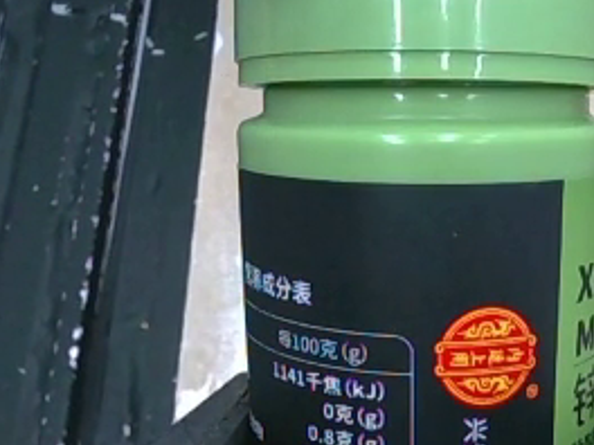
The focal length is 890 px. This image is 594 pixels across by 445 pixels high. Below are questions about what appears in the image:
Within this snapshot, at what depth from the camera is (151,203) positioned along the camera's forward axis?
0.407 metres

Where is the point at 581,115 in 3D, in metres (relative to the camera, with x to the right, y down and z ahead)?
(0.034, -0.013, 0.103)

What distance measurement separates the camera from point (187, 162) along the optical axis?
41.4 centimetres

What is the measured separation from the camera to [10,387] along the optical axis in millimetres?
369

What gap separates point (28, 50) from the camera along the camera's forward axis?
17.68 inches

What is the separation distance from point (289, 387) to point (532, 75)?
4.6 centimetres

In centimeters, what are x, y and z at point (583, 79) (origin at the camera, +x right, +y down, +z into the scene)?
(3.3, -1.6, 9.9)

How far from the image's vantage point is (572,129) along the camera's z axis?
0.325 feet

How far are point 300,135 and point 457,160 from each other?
1.8cm

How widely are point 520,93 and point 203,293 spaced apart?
0.294 metres

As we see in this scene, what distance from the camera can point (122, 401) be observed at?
0.365 m

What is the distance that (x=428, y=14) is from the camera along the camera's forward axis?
0.093 meters

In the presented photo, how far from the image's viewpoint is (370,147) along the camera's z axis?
0.096 meters

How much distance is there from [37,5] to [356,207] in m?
0.400

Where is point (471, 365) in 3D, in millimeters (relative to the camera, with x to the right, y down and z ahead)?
(20, 16, 98)

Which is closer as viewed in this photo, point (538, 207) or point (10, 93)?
point (538, 207)

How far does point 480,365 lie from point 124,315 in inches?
11.82

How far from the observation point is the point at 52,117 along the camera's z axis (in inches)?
16.92

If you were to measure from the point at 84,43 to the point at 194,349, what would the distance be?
16.9 cm
